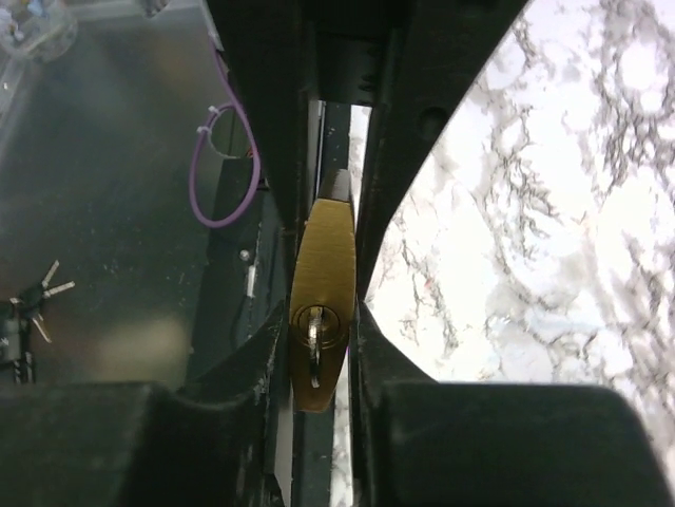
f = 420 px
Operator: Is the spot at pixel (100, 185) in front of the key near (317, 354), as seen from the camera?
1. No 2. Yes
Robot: 1
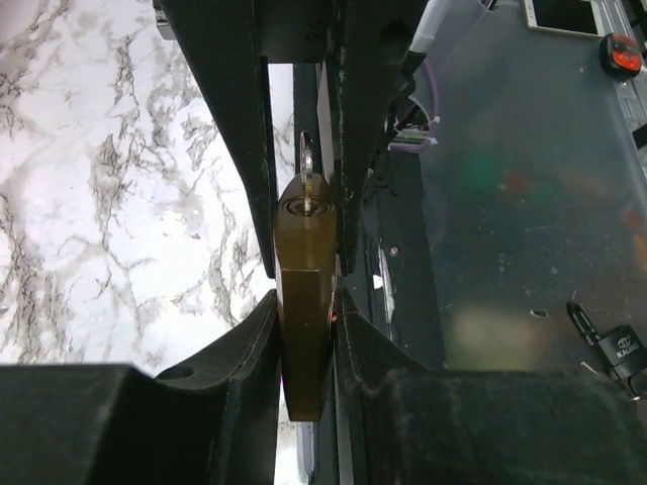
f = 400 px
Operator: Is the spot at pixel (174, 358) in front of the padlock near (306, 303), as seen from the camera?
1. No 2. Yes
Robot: 1
